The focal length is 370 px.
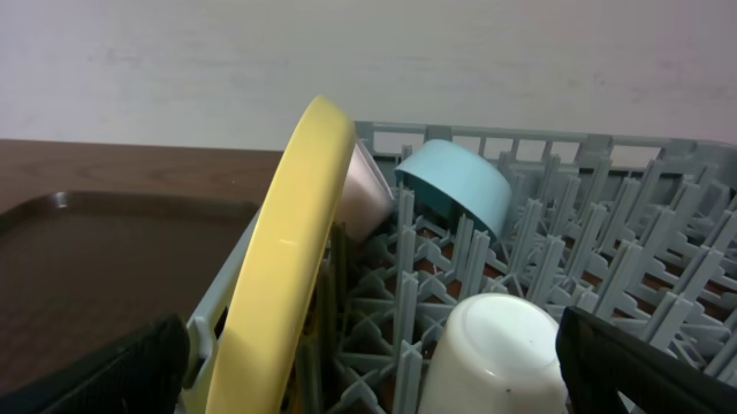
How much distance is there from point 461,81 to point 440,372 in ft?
1.547

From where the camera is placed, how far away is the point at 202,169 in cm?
55.6

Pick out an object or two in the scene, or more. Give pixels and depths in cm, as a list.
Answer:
- rack (656, 286): 35.4 cm
- yellow plate (282, 265): 13.1 cm

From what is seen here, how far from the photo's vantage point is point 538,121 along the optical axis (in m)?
0.583

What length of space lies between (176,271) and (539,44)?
1.796 ft

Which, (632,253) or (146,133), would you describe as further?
(146,133)

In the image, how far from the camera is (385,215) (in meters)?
0.352

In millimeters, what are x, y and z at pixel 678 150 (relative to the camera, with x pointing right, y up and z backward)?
(371, 65, -438)

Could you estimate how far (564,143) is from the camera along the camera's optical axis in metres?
0.462

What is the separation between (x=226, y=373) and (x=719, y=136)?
77.1 cm

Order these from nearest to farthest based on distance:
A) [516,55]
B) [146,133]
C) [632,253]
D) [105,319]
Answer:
[632,253] < [105,319] < [516,55] < [146,133]

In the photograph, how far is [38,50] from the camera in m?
0.563

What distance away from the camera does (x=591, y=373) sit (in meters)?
0.082

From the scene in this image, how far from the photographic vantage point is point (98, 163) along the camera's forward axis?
56.8 centimetres

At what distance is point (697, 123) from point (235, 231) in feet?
2.282

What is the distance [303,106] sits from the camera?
0.582m

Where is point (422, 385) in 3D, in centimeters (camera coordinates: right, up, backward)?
(3.7, -11.7, -24.2)

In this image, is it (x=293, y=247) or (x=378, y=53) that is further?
(x=378, y=53)
